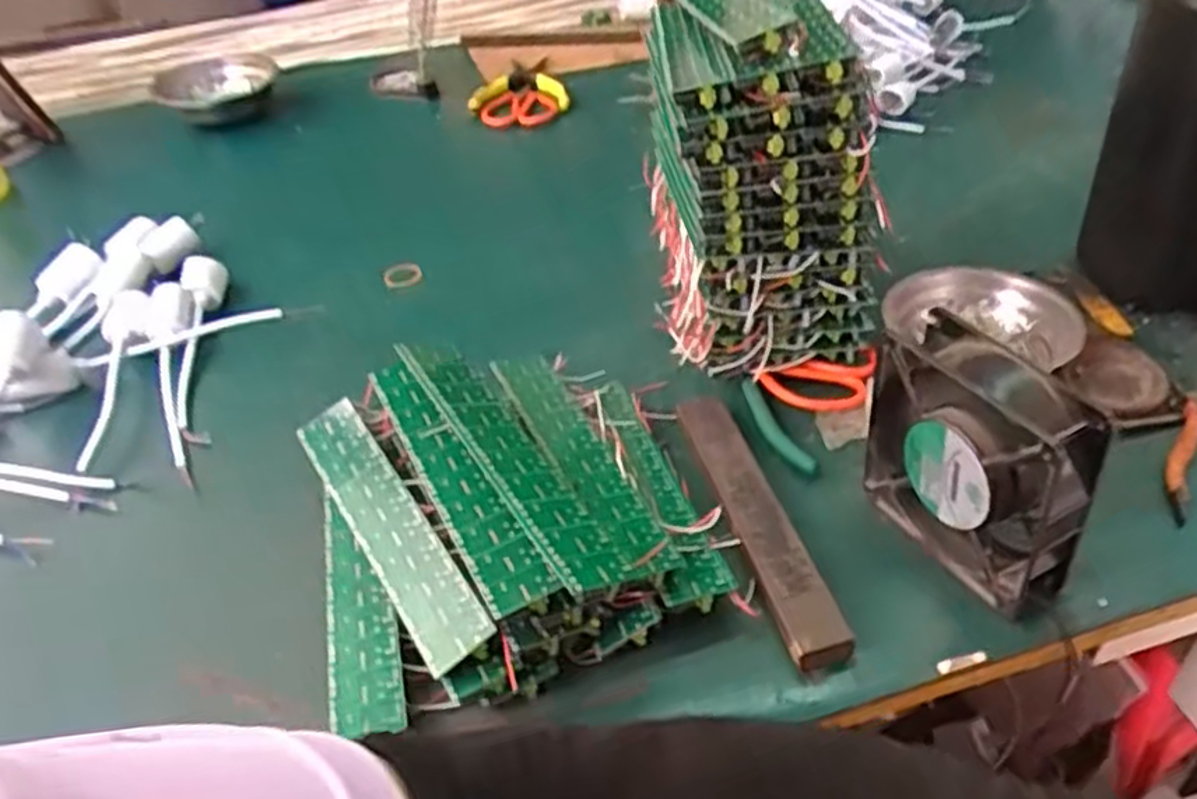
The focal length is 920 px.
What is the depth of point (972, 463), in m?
0.456
